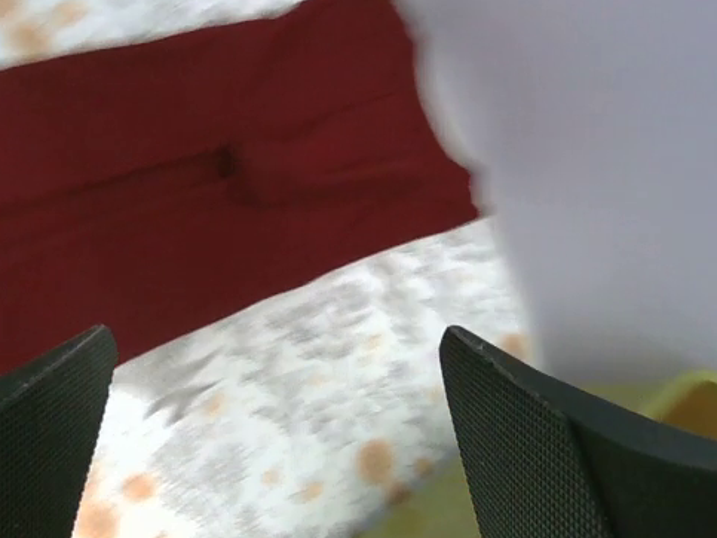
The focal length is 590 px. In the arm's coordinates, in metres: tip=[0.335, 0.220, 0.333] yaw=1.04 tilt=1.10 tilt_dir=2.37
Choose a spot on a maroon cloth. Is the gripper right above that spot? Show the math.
Maroon cloth: at (147, 189)
Where the gripper would land: (100, 357)
Error right in the image ≈ 0.030 m
Error up in the image ≈ 0.133 m
Image right, in the arm's axes = (cos(yaw), sin(yaw)) = (cos(1.04), sin(1.04)) = (0.506, 0.862)
Image up, in the arm's axes = (-sin(yaw), cos(yaw)) = (-0.862, 0.506)
Move = error right × image right + error up × image up = 0.030 × (0.506, 0.862) + 0.133 × (-0.862, 0.506) = (-0.099, 0.093) m
Target = tip + move = (0.335, 0.220) + (-0.099, 0.093) = (0.236, 0.313) m
Length of the move = √((-0.099)² + 0.093²) = 0.136 m
Lined up (within 0.02 m)? 0.136 ≥ 0.02, so no
